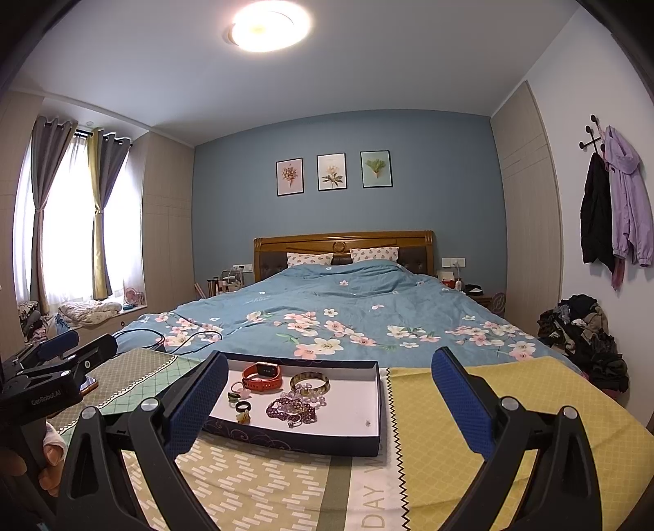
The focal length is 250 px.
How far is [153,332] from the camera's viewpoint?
2.740 feet

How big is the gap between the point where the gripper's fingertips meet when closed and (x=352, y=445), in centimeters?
15.8

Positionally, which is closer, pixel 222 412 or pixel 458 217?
pixel 222 412

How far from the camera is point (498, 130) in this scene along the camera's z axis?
1838 mm

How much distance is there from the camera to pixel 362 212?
93.96 inches

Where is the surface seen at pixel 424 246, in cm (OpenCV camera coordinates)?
(90.4, -34.3, 223.1)

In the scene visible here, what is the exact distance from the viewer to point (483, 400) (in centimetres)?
6.7

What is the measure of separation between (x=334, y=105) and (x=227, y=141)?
4.549ft

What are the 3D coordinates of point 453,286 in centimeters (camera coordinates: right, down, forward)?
(118.2, 3.8, 217.1)

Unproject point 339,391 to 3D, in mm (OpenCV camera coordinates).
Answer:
(16, 165, 359)

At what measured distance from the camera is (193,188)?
272.4 centimetres

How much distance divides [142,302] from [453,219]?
327.9 centimetres

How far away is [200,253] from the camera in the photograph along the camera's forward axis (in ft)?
9.212

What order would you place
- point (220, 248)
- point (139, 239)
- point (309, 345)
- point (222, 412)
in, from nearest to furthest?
point (222, 412) < point (309, 345) < point (139, 239) < point (220, 248)

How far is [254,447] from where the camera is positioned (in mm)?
234

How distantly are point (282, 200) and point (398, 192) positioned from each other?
1.193m

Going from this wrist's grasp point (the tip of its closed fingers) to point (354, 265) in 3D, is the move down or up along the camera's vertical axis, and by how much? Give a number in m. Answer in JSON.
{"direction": "up", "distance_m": 0.184}

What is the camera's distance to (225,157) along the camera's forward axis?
101.98 inches

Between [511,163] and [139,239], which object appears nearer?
[511,163]

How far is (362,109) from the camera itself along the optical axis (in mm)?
2228

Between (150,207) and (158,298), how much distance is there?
0.976 meters

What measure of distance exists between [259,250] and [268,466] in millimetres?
2500

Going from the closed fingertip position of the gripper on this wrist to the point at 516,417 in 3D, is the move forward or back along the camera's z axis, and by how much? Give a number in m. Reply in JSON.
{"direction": "back", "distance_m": 0.075}

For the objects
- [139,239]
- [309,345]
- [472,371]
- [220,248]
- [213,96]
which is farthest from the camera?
[220,248]

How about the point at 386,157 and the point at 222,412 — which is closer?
the point at 222,412

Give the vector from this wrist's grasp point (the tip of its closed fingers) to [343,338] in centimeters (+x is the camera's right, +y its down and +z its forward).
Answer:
(4.7, 13.5, 63.9)

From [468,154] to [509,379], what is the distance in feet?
8.557
